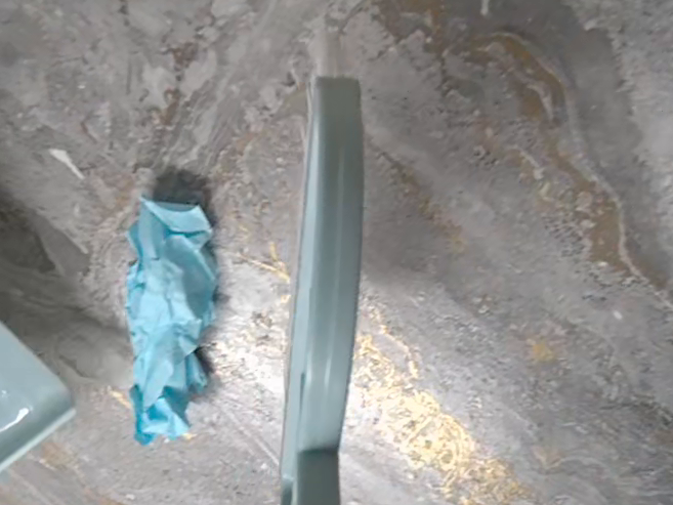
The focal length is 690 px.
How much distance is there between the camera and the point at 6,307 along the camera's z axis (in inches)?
11.46

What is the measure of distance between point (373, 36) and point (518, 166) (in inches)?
2.40

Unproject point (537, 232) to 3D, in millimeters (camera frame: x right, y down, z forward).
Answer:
(66, -5, 234)

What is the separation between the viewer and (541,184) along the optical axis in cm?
23.1

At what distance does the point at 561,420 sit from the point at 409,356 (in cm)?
5.9

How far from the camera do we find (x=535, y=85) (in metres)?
0.23

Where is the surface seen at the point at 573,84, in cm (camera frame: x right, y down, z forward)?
(7.2, -4.6, 22.3)

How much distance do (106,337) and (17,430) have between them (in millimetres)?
49

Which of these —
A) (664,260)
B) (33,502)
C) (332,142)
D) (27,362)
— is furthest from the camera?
(33,502)

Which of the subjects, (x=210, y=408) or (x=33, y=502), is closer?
(x=210, y=408)

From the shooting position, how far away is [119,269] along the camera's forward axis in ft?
0.90

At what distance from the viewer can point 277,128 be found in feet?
0.81

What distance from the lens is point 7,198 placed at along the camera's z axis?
0.28 meters

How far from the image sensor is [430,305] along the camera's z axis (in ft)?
0.81

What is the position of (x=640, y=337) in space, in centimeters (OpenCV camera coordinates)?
(10.2, 2.8, 23.3)

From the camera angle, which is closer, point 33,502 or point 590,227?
point 590,227

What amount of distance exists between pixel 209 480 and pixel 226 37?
0.545ft

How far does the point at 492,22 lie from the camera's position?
0.22 metres

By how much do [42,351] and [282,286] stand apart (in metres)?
0.12

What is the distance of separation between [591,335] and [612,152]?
0.187ft

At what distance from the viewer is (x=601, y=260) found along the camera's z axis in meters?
0.23

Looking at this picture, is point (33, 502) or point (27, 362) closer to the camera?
point (27, 362)

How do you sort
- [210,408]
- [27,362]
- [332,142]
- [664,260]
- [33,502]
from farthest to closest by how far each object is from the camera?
1. [33,502]
2. [210,408]
3. [27,362]
4. [664,260]
5. [332,142]
